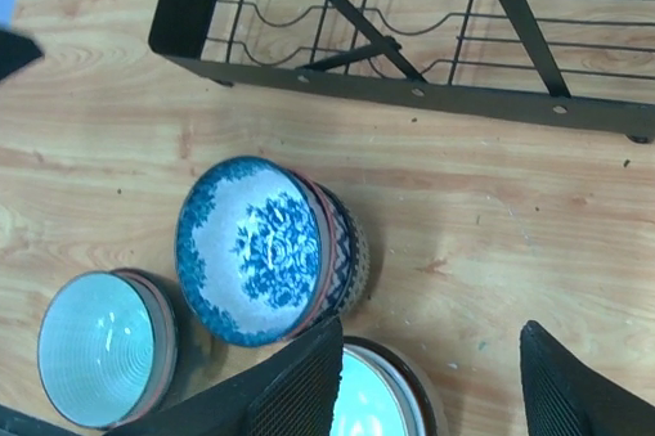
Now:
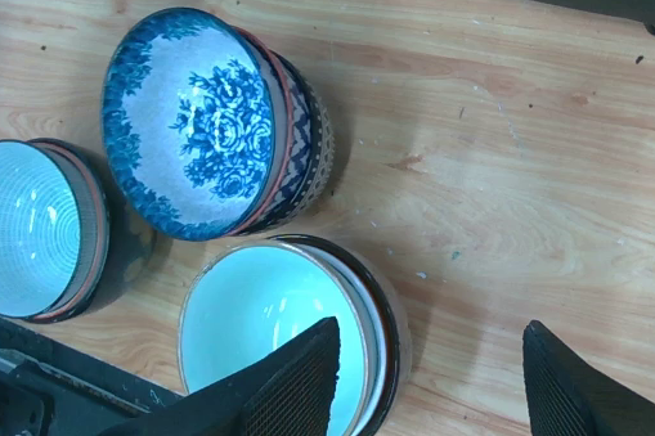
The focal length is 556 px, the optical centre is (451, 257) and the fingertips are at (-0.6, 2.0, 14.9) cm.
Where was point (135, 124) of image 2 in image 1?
[202, 250]
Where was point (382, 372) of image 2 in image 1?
out of view
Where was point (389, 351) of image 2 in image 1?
[428, 435]
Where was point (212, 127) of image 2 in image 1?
[265, 248]
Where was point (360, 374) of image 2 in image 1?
out of view
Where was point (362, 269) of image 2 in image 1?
[400, 363]
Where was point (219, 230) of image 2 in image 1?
[274, 337]
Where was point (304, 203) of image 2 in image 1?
[346, 308]
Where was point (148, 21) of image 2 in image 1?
[216, 168]
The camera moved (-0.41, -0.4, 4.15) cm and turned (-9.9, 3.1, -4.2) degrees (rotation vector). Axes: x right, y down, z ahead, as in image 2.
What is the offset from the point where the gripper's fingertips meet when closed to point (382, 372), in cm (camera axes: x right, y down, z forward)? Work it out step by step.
Same point in image 1: out of view, so can't triangulate
Depth by eye ~ 27.4 cm
Right of the camera = (x - centre x) * depth / focal length = (382 - 451) * 27.4 / 556 = -3.4 cm
Down from the camera = (y - centre y) * depth / focal length = (372 - 257) * 27.4 / 556 = 5.7 cm
Offset = (right, down, depth) - fingertips = (-3.4, 5.7, 27.4) - (-0.6, 2.0, 14.9) = (-2.8, 3.7, 12.5) cm
Is that point where the fingertips would close? no
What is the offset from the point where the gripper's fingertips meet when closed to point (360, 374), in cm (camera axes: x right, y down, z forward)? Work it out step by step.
Same point in image 1: out of view, so can't triangulate
Depth by eye ~ 27.0 cm
Right of the camera = (x - centre x) * depth / focal length = (360 - 451) * 27.0 / 556 = -4.4 cm
Down from the camera = (y - centre y) * depth / focal length = (374 - 257) * 27.0 / 556 = 5.7 cm
Offset = (right, down, depth) - fingertips = (-4.4, 5.7, 27.0) - (-0.6, 2.0, 14.9) = (-3.8, 3.7, 12.1) cm
Is that point where the fingertips would close? no
